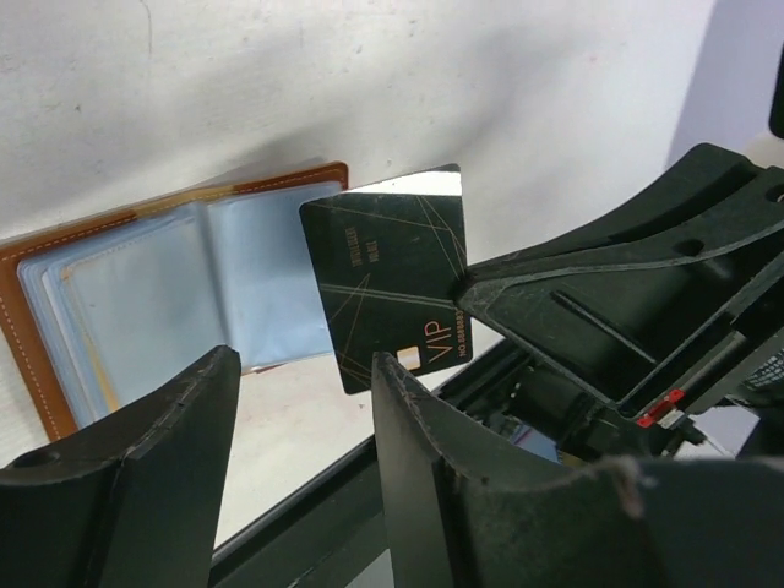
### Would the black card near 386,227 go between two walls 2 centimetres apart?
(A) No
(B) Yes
(A) No

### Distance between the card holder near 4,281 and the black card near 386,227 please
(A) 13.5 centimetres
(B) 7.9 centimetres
(A) 13.5 centimetres

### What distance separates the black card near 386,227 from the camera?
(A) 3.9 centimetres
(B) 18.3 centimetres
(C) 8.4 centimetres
(B) 18.3 centimetres

